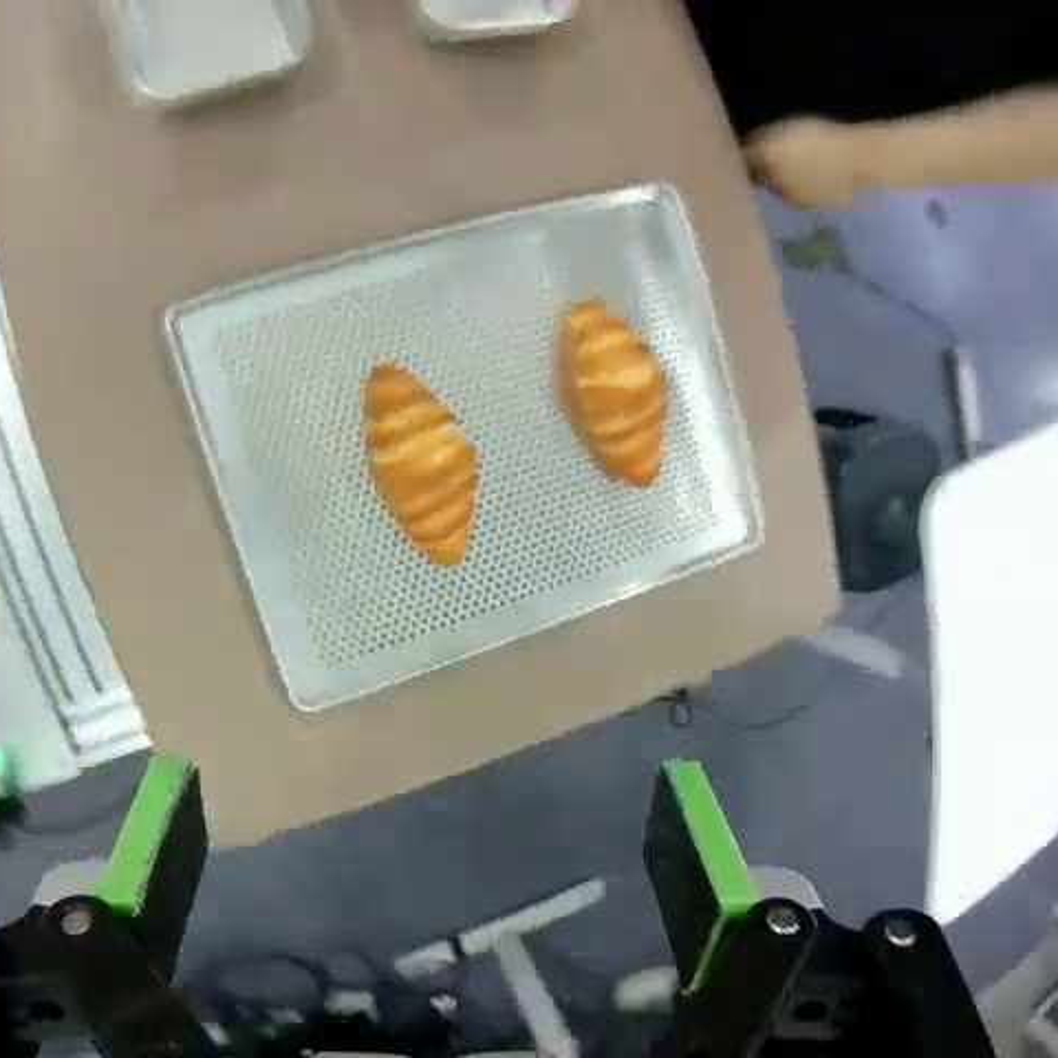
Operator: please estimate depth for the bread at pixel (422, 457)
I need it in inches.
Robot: Approximately 20.6 inches.
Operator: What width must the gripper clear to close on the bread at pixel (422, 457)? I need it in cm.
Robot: I'd estimate 6.7 centimetres.
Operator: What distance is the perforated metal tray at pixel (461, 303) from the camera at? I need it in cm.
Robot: It's about 56.1 centimetres away.
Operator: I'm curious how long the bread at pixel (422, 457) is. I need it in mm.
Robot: I make the bread at pixel (422, 457) about 128 millimetres.
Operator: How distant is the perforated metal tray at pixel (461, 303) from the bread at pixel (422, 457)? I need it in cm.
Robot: Just about 12.6 centimetres.
